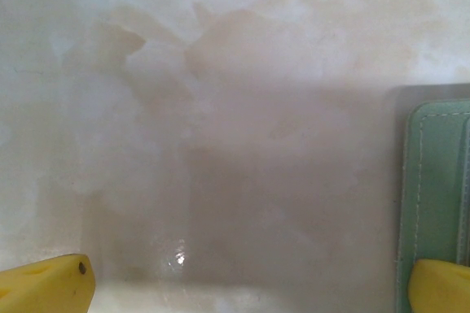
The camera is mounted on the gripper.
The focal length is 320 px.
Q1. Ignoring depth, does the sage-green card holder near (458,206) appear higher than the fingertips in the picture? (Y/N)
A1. Y.

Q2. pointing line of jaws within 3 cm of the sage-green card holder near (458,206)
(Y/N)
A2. N

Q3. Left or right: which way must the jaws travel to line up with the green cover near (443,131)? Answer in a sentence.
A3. With the gripper as reference, the green cover near (443,131) sits to the right.

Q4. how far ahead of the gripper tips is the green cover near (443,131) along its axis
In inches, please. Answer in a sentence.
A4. The approach depth from the fingertips to the green cover near (443,131) is about 0.4 in.

